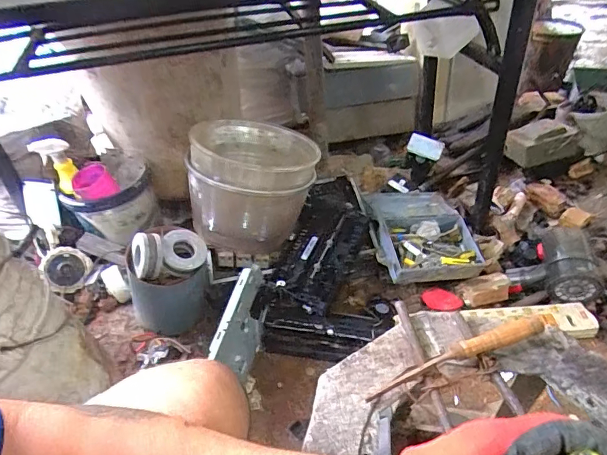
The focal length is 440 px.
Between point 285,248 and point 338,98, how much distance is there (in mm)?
610

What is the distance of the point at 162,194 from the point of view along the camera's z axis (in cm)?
128.5

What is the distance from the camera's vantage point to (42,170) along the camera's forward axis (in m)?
1.04

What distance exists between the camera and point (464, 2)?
0.91 metres

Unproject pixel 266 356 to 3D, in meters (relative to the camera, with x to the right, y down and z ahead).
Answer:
(-0.080, 0.276, 0.938)

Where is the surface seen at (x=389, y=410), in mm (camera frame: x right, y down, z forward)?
(95, 204, 486)

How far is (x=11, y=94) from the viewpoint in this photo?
1.03 metres

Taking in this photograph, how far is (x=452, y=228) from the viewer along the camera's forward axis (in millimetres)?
1063

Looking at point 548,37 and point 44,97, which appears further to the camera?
point 548,37

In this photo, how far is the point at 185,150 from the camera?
1126 millimetres

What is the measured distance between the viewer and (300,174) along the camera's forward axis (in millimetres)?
933

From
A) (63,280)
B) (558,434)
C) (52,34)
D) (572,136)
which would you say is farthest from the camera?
(572,136)

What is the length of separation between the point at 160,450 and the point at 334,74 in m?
1.28

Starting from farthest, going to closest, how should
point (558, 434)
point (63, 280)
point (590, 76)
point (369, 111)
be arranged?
point (590, 76)
point (369, 111)
point (63, 280)
point (558, 434)

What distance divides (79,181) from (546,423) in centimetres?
106.9

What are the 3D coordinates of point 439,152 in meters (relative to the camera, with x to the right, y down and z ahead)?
(0.414, -0.229, 1.332)

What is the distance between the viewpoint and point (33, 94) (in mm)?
1052

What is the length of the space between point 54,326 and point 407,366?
537 millimetres

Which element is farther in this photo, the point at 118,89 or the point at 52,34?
the point at 118,89

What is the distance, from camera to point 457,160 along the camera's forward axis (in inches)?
54.75

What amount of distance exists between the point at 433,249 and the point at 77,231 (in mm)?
874

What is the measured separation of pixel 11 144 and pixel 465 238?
1.09 meters
